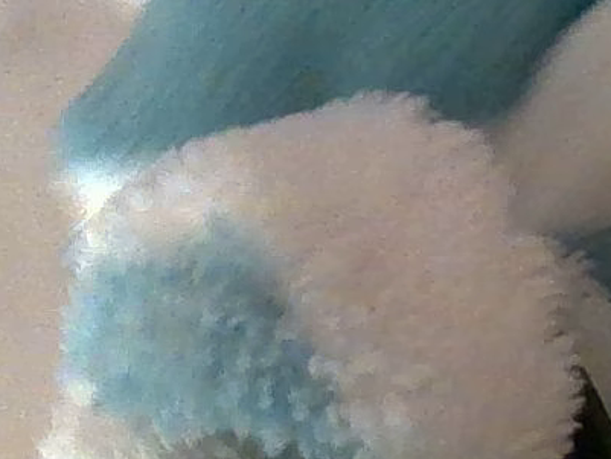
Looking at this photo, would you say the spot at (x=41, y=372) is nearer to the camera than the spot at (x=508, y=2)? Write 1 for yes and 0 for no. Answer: 0
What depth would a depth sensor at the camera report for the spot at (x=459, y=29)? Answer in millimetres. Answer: 185
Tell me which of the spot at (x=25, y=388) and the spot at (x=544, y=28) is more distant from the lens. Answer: spot at (x=25, y=388)
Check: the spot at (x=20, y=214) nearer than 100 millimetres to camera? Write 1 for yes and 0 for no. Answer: 0
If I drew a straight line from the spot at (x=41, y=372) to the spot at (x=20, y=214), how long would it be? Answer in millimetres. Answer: 44
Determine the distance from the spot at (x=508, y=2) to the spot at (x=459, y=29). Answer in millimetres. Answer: 10
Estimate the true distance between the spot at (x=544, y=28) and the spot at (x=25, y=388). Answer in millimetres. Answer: 171
